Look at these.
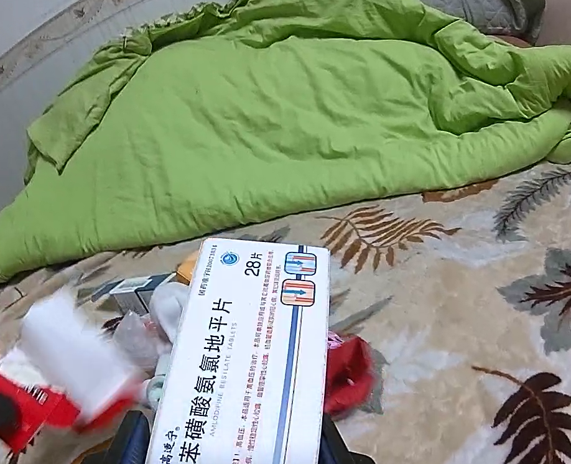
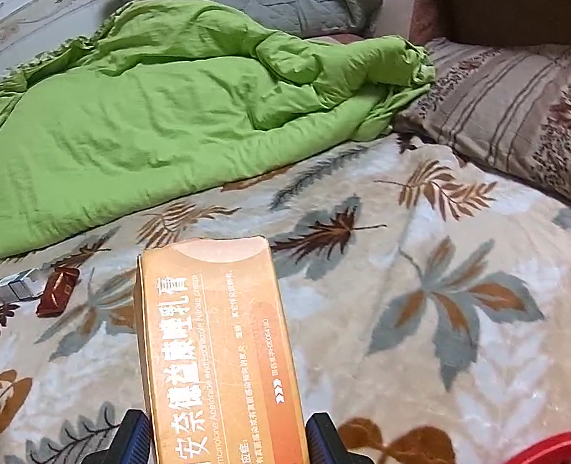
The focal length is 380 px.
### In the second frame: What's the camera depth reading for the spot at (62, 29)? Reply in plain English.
81.7 centimetres from the camera.

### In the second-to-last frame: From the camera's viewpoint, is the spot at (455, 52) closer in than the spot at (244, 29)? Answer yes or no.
Yes.

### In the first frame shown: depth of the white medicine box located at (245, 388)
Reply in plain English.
It's roughly 10.1 centimetres from the lens.

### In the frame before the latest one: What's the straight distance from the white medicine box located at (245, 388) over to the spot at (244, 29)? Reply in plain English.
That's roughly 80.9 centimetres.

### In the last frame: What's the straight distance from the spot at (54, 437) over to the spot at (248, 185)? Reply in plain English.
Roughly 45.5 centimetres in a straight line.

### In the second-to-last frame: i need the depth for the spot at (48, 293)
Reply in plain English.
Close to 50.2 centimetres.

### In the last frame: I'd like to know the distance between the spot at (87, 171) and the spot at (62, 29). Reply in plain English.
They're about 53.2 centimetres apart.

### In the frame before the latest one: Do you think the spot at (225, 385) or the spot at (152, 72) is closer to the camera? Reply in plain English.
Closer: the spot at (225, 385)

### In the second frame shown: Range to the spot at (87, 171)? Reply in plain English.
About 65.3 centimetres.

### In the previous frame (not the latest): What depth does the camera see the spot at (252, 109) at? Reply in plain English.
It's about 59.1 centimetres away.

